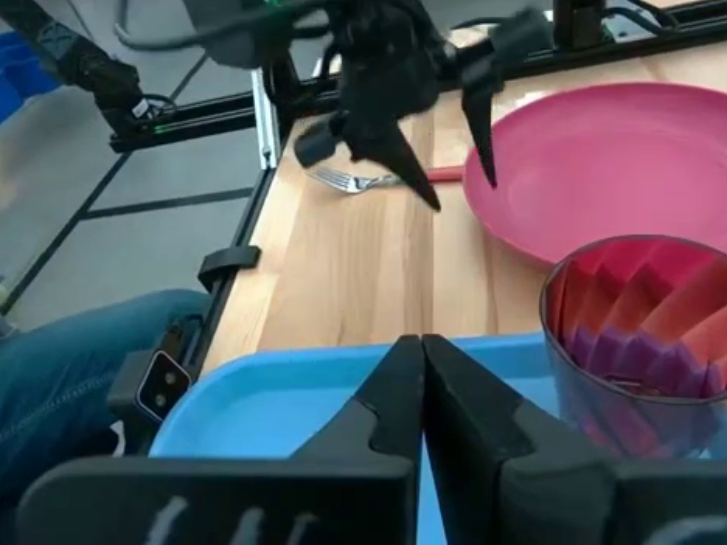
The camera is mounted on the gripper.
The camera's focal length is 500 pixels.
Q: How far ahead of the fingertips, in the direction they point, is the cup near [662, 320] in metres?
A: 0.121
Q: Please report the distance between the fingertips and the fork near [364, 183]. Give it in metres.
A: 0.421
Q: How far left or right of the fingertips is the cup near [662, 320] in metres?
A: right: 0.132
